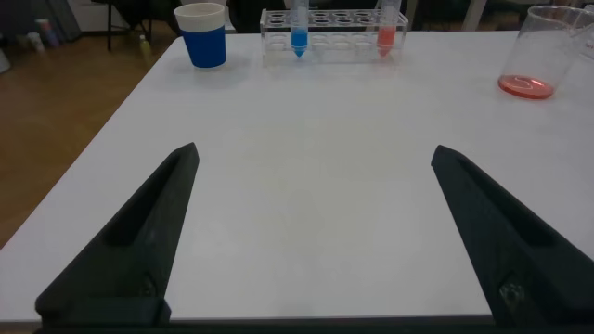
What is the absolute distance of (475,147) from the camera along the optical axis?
13.72 inches

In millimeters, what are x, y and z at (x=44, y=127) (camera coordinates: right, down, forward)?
(-1382, -215, 1652)

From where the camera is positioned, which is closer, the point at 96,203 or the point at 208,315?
the point at 208,315

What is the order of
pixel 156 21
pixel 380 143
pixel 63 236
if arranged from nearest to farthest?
pixel 63 236 → pixel 380 143 → pixel 156 21

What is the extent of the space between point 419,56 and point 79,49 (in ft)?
9.556

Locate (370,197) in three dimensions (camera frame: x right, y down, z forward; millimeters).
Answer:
(77, 30, 294)

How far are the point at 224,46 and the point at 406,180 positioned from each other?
0.367 m

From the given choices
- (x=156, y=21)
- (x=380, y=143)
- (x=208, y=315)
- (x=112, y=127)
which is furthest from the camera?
(x=156, y=21)

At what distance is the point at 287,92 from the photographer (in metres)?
0.447

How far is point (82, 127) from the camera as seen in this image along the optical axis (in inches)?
64.81

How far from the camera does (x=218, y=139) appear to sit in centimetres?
36.5

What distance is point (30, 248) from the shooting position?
0.838ft

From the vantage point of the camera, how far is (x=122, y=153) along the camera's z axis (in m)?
0.347

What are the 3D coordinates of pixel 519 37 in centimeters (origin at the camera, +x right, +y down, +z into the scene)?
(31.0, -17.5, 40.4)

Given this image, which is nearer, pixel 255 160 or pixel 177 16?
pixel 255 160

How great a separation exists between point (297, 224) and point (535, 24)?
395 mm

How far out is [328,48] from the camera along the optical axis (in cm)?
52.1

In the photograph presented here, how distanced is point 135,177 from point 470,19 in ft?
6.508

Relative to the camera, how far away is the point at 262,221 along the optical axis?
0.275m

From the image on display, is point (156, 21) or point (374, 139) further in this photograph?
point (156, 21)

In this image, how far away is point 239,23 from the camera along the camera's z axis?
51.53 inches

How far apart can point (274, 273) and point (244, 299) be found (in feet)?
0.097

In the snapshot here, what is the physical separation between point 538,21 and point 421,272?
362mm
